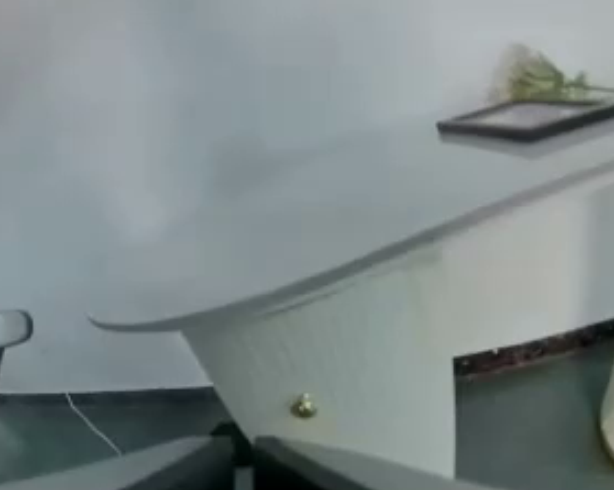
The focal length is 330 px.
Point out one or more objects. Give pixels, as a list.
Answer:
- small gold knob (304, 405)

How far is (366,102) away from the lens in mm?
730

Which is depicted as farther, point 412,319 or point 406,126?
point 406,126

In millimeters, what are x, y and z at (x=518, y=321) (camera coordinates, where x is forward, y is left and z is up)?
(907, -622, -211)

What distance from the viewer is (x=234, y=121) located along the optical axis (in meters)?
0.768

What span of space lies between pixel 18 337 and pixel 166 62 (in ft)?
2.483

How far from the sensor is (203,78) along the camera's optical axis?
0.727 meters

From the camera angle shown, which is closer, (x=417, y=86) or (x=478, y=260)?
(x=417, y=86)

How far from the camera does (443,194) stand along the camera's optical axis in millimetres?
275

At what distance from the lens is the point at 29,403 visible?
1330mm

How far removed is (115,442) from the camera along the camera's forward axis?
107.9cm

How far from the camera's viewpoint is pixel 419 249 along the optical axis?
0.230m

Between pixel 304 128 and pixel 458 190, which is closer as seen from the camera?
pixel 458 190

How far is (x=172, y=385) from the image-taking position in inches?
46.57

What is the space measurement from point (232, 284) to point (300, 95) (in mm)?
614

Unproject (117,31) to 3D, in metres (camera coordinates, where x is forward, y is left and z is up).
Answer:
(0.681, 0.452, 0.559)

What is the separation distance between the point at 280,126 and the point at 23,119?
2.703 feet

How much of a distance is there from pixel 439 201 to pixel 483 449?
86.6 centimetres
